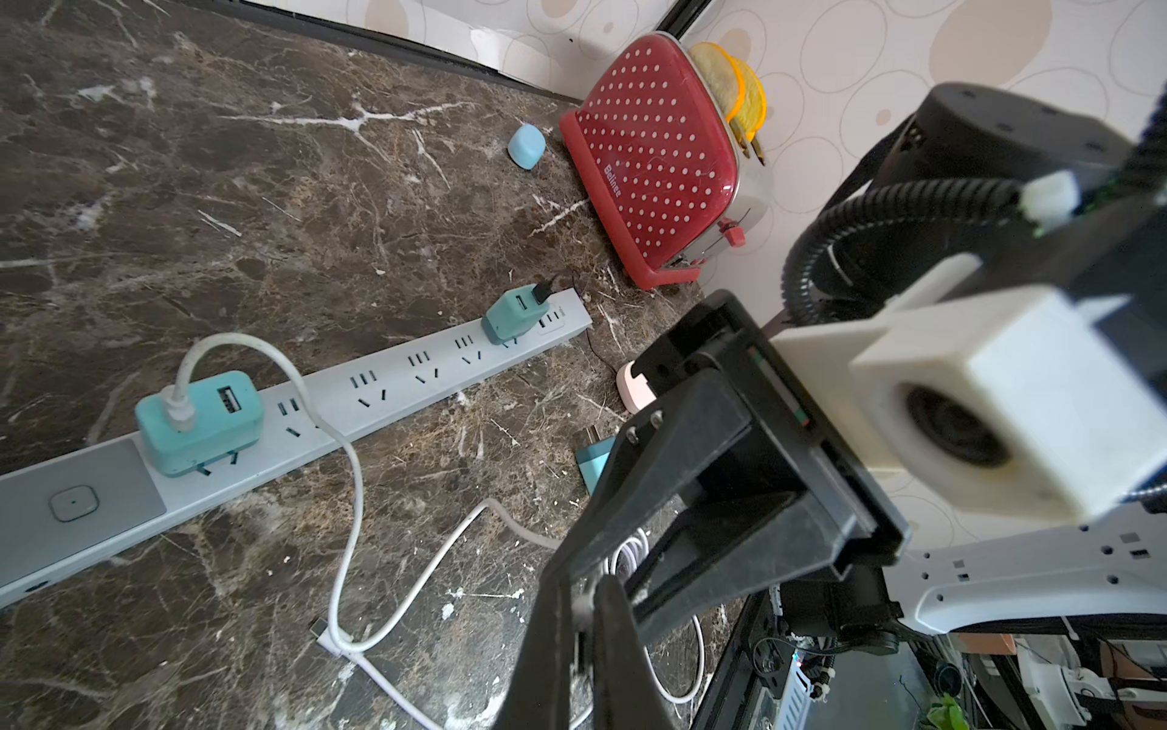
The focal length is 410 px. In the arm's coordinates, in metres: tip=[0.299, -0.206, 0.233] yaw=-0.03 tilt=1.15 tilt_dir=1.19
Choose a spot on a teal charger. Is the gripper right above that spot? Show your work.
Teal charger: at (225, 399)
Going straight down, the gripper lands at: (353, 623)
Error right in the picture ≈ -0.093 m
Error up in the picture ≈ 0.080 m
Picture right, in the arm's axes = (cos(yaw), sin(yaw)) = (cos(-0.03), sin(-0.03)) = (1.000, -0.030)
Picture up, in the arm's axes = (-sin(yaw), cos(yaw)) = (0.030, 1.000)
Move = error right × picture right + error up × picture up = -0.093 × (1.000, -0.030) + 0.080 × (0.030, 1.000) = (-0.091, 0.083) m
Goal = tip + move = (0.299, -0.206) + (-0.091, 0.083) = (0.208, -0.123) m
Length of the move = √((-0.091)² + 0.083²) = 0.123 m
Lined up (within 0.02 m)? 0.123 ≥ 0.02, so no
